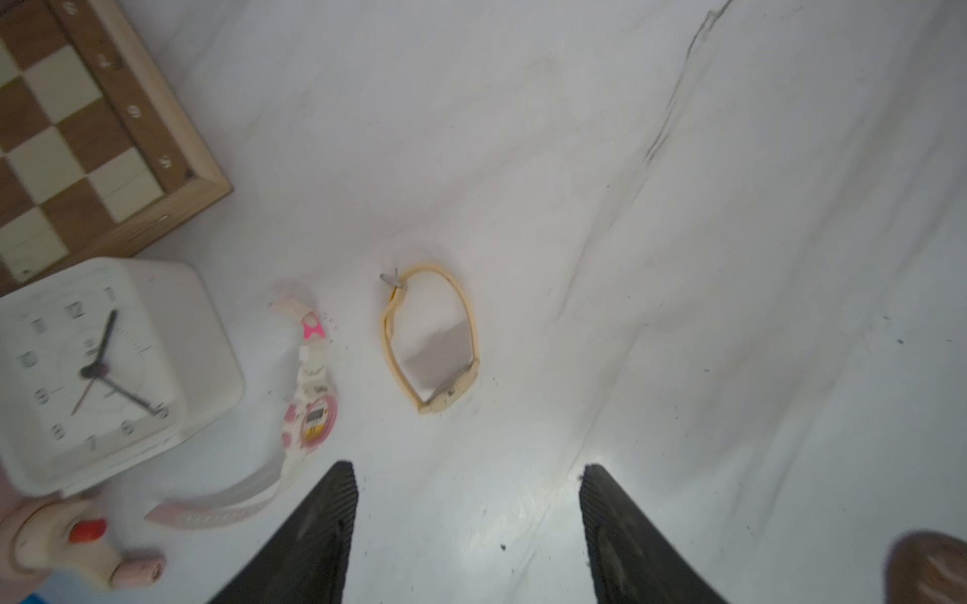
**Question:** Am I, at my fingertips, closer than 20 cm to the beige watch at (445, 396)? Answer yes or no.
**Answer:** yes

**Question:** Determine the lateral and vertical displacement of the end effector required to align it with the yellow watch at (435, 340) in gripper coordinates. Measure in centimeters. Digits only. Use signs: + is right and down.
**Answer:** (-2.5, 2.3)

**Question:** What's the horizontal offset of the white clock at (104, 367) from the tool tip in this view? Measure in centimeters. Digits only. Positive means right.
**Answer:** -17.2

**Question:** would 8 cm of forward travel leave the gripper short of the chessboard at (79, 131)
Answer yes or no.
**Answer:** yes

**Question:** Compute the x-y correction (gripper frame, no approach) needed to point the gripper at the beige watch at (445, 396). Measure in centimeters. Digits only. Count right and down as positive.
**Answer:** (-1.9, 4.6)

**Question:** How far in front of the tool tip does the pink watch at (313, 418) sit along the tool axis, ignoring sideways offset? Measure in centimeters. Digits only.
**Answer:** 6.9

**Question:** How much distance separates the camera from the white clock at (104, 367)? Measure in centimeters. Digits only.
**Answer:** 15.5

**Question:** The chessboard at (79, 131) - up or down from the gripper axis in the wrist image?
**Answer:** up

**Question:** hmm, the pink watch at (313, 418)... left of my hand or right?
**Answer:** left

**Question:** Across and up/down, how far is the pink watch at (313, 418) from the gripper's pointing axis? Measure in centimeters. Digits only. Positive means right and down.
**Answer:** (-8.7, 4.6)

